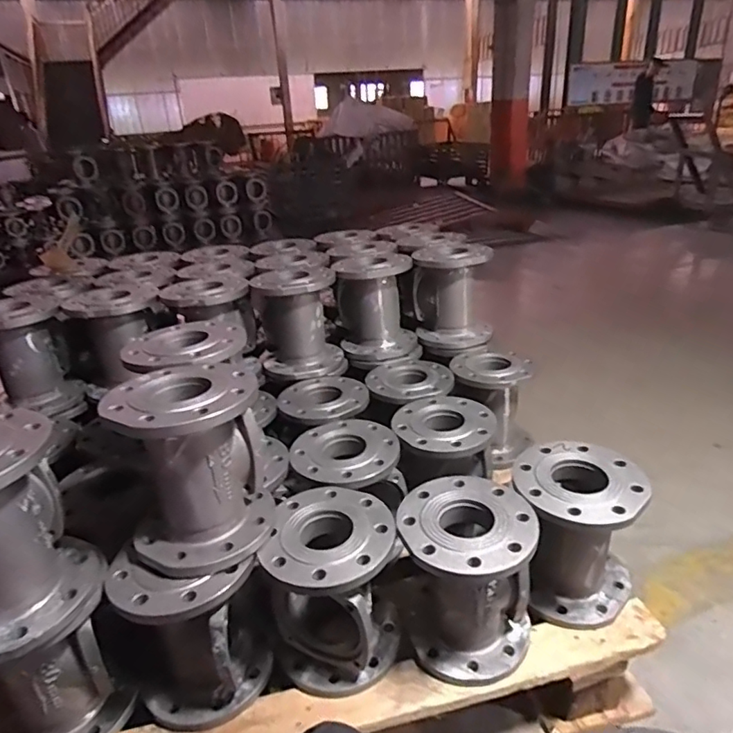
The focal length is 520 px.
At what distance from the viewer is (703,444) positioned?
1.61m

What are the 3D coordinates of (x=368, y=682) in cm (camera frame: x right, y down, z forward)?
(0.4, 45.7, 75.4)

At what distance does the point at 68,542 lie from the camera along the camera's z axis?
2.416ft

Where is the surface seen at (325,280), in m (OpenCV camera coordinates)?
(-0.091, -0.189, 1.151)

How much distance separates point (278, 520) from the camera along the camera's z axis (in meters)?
0.76

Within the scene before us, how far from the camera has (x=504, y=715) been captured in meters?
0.82

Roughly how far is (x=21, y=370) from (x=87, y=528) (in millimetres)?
458

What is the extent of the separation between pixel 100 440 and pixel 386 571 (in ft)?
2.00

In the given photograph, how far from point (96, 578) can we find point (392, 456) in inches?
18.56

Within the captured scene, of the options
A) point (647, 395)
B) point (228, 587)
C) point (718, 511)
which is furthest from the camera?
point (647, 395)

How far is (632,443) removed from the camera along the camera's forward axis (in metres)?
1.66

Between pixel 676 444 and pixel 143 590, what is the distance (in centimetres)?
158.4

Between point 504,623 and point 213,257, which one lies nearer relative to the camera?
point 504,623

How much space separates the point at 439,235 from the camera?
144.7cm

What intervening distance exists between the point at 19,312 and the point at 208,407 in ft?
2.18

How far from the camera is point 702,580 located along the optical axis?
43.68 inches

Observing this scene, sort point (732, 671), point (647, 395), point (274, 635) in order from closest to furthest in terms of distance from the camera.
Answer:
point (274, 635)
point (732, 671)
point (647, 395)

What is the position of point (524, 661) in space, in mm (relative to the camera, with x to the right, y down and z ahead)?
(234, 436, 768)

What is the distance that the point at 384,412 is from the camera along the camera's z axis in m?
1.20

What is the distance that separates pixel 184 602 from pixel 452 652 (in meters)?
0.40

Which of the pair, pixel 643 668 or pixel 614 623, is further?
pixel 643 668

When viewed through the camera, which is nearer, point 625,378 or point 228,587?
point 228,587

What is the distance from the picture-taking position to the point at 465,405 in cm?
105.0
